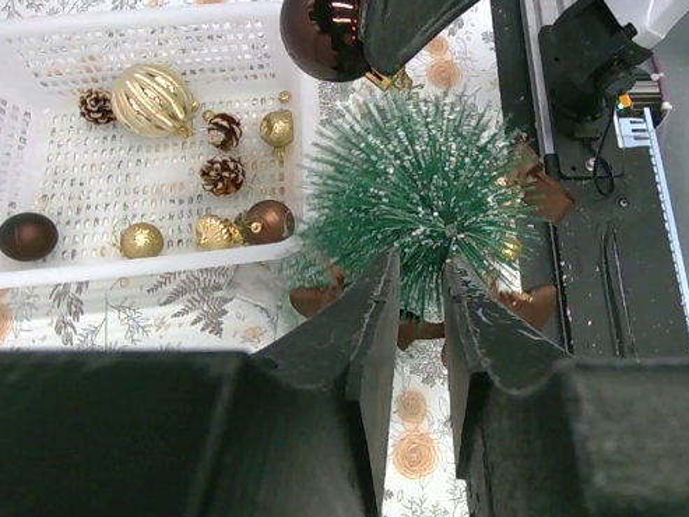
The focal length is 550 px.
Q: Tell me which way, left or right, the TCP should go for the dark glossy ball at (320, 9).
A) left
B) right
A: A
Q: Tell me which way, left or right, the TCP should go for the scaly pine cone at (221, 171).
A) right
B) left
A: B
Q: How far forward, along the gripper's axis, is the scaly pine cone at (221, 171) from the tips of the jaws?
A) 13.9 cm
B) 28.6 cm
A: B
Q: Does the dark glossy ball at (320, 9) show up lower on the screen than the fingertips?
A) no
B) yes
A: A
